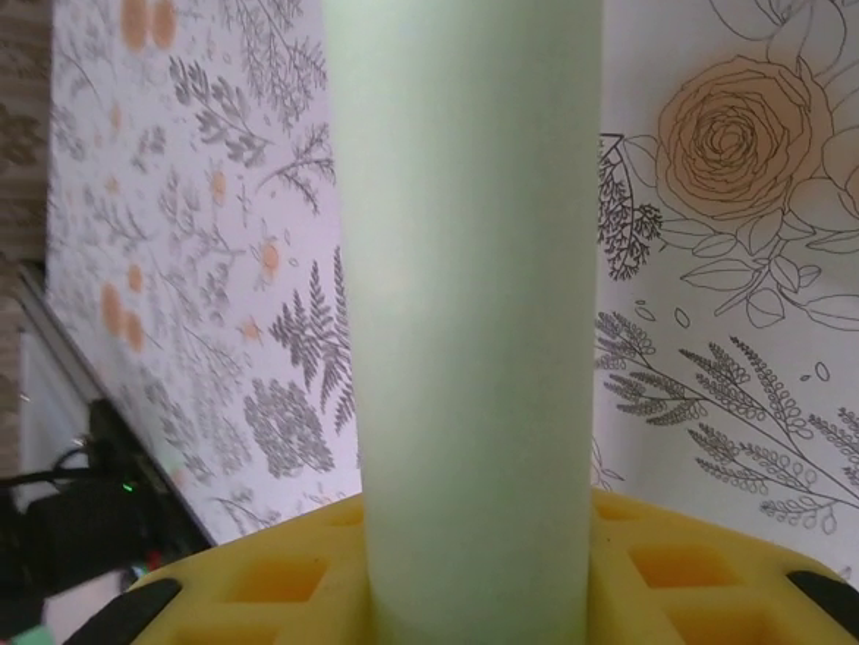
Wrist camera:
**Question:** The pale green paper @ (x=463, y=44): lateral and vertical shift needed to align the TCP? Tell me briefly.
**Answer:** The offset is 0.2 cm left and 7.0 cm up.

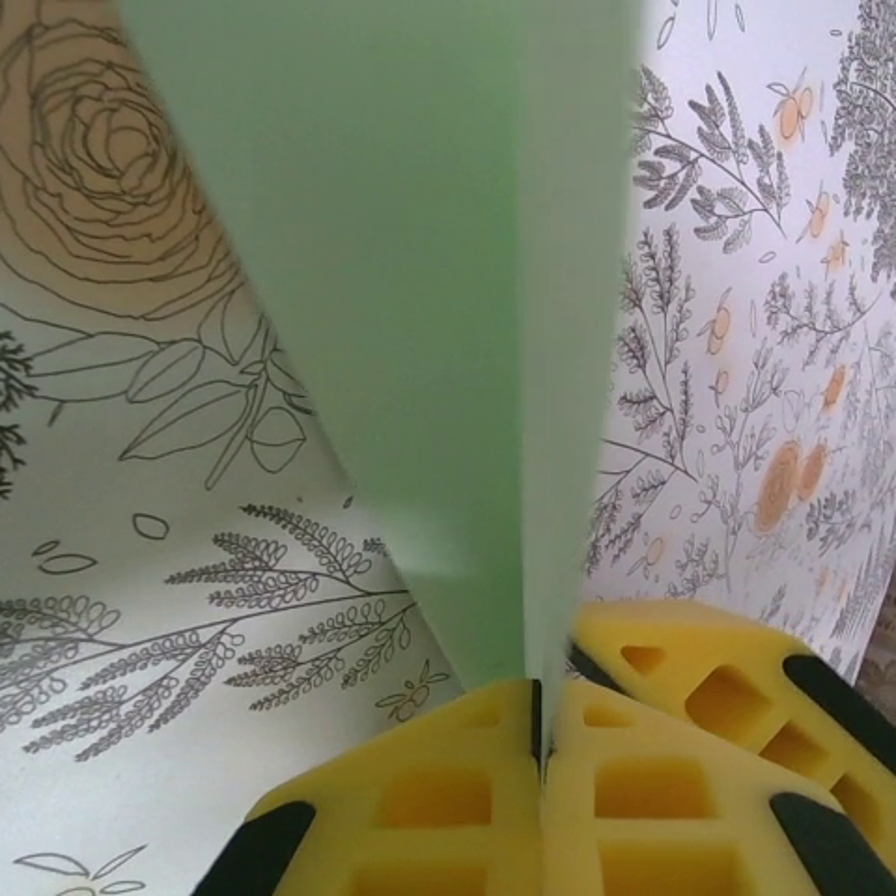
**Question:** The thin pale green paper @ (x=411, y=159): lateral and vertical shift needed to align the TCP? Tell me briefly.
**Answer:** The offset is 1.6 cm left and 6.5 cm up.

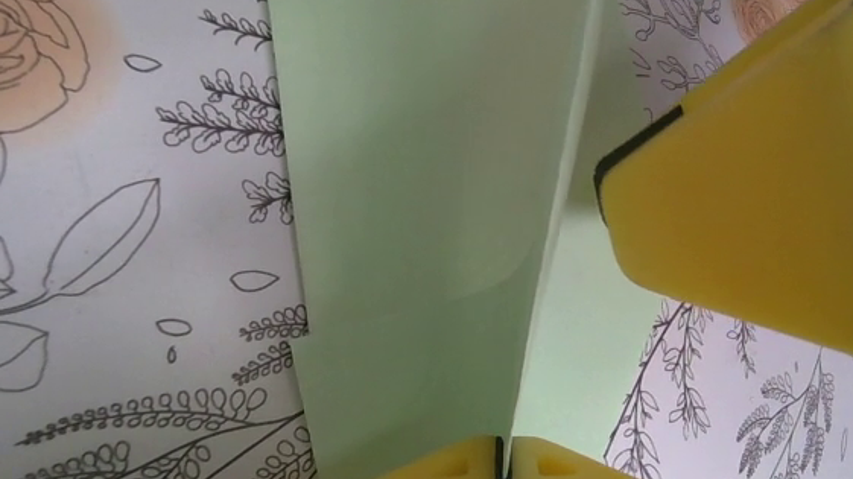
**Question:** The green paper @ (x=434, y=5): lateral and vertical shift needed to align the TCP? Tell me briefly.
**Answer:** The offset is 1.4 cm left and 6.4 cm up.

